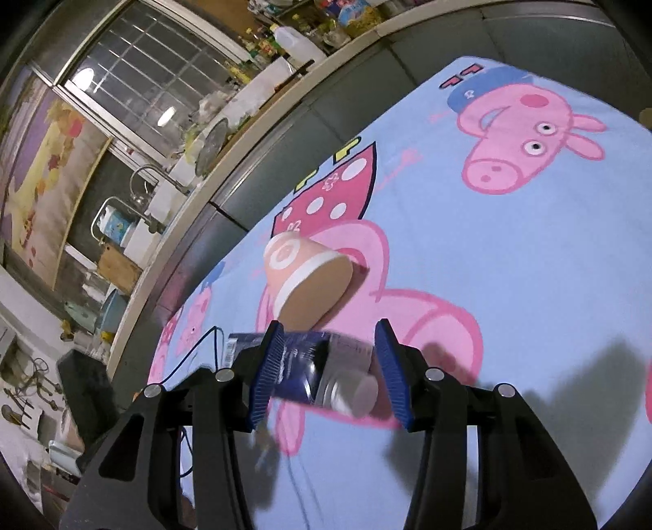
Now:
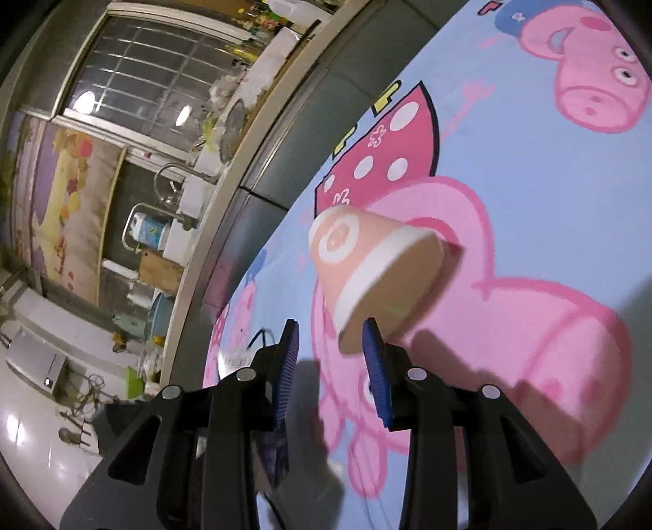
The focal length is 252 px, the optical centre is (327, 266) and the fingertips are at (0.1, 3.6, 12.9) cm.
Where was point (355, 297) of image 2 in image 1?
[288, 293]
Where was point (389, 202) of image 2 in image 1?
[326, 234]
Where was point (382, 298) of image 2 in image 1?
[304, 296]
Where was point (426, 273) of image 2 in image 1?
[341, 283]
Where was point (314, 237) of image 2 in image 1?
[268, 251]
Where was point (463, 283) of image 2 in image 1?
[364, 291]
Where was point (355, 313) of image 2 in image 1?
[285, 305]
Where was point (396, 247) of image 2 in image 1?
[320, 261]
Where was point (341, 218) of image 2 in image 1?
[290, 240]
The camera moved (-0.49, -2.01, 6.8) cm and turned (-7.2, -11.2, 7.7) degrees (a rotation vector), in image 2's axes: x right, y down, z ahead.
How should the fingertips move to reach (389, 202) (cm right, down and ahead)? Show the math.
In image 1: (326, 234)
Lens distortion: too large to triangulate
Depth ~ 19.6 cm
Right of the camera ~ 5.0 cm
Down from the camera ~ -5.2 cm
From the fingertips = (right, down, depth) - fingertips = (5.0, -5.2, 19.6) - (0.1, 3.6, 12.9) = (4.9, -8.8, 6.7) cm
Between the fingers? no
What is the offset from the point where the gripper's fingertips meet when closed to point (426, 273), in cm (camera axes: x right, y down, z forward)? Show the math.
In image 1: (341, 283)
Lens distortion: too large to triangulate
Depth ~ 12.9 cm
Right of the camera ~ 5.3 cm
Down from the camera ~ 0.4 cm
From the fingertips = (right, down, depth) - fingertips = (5.3, 0.4, 12.9) - (0.1, 3.6, 12.9) = (5.2, -3.2, 0.0) cm
Between the fingers? no
